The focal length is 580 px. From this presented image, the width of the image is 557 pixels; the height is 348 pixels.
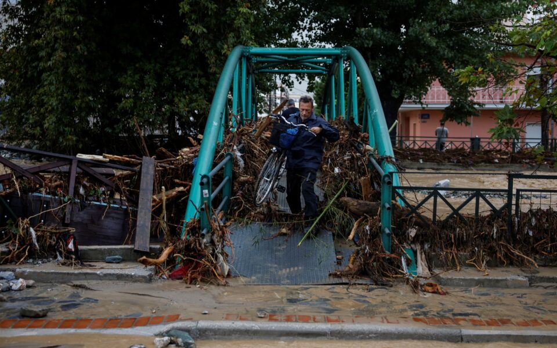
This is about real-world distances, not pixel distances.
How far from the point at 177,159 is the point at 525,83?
491 centimetres

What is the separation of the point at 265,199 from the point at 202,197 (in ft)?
4.99

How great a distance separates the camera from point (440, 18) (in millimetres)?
20297

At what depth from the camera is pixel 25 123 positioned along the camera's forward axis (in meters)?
17.0

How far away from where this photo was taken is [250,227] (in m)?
7.83

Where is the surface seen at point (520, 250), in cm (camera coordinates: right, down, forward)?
(294, 93, 702)

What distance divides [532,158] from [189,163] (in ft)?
58.5

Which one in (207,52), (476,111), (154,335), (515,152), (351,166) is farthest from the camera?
(476,111)

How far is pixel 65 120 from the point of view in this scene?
51.5ft

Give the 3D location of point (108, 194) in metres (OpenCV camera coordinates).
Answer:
(-2.30, 0.28, 7.83)

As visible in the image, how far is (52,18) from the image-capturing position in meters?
14.6

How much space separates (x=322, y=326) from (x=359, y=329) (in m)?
0.31

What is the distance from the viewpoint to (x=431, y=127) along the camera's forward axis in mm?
44531

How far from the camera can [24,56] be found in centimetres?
1648

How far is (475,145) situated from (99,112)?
54.5 feet

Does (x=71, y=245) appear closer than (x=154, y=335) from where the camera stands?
No

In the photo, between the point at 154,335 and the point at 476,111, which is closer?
the point at 154,335

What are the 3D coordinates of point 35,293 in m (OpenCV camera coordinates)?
(-2.41, 1.18, 5.75)

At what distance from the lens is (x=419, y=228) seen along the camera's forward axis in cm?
687

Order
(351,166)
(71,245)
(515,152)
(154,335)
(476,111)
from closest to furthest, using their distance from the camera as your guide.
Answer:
(154,335), (71,245), (351,166), (515,152), (476,111)

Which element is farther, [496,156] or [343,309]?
[496,156]

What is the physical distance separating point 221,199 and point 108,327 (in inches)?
152

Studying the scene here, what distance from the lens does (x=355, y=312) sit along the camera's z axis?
5367mm
